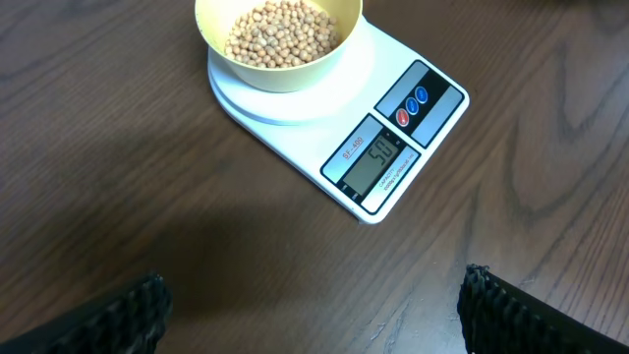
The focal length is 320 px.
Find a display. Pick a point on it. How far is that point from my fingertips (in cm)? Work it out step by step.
Where the fingertips would meet: at (313, 290), depth: about 9.5 cm
Display: at (374, 161), depth: about 25.4 cm
Ahead = object depth - fingertip depth = 25.4 - 9.5 = 15.9 cm
Right of the fingertips: about 4.7 cm
Down from the fingertips: about -4.7 cm
Straight-line distance = sqrt(ahead^2 + right^2 + down^2) = sqrt(15.9^2 + 4.7^2 + (-4.7)^2) = 17.2 cm
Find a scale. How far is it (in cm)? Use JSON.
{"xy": [359, 128], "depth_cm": 26.0}
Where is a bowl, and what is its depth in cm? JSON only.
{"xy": [262, 78], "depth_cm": 22.2}
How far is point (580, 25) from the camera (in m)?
0.329
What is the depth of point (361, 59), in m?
0.268
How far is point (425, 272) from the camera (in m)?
0.242
